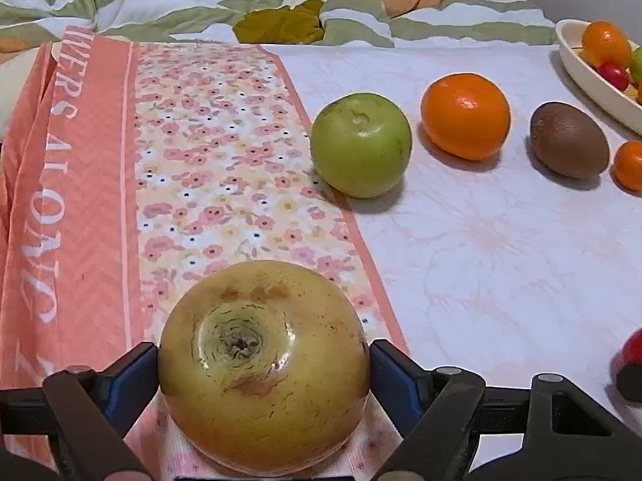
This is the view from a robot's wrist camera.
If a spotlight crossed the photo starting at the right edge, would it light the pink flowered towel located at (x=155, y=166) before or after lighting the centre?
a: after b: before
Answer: a: after
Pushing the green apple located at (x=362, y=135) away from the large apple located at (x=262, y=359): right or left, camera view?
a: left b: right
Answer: b: right
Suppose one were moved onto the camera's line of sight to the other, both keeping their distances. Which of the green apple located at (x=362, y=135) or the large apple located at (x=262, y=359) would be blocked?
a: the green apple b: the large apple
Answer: a: the green apple
